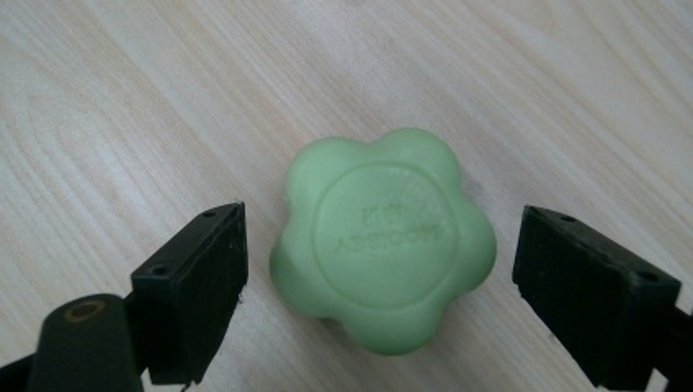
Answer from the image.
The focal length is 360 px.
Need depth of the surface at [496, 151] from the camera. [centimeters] 14
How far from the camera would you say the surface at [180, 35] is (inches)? 5
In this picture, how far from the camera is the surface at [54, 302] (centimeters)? 13
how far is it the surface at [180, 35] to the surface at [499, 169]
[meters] 0.13
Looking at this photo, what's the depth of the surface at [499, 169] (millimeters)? 136
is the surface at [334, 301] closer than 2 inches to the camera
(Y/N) N
